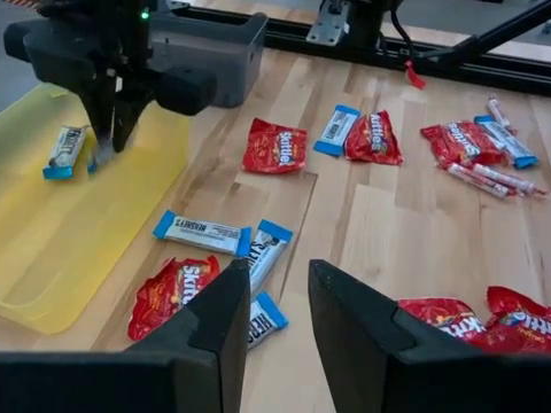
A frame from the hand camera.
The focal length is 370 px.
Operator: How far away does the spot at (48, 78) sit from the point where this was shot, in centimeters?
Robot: 27.1 cm.
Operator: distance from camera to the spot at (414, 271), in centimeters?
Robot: 35.6 cm.
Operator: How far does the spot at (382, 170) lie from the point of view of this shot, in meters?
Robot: 0.447 m.
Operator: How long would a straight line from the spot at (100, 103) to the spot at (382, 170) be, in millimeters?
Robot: 313 mm.
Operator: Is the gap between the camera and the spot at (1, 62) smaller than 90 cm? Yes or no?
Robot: No.
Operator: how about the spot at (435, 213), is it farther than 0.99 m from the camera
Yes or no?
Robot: No.
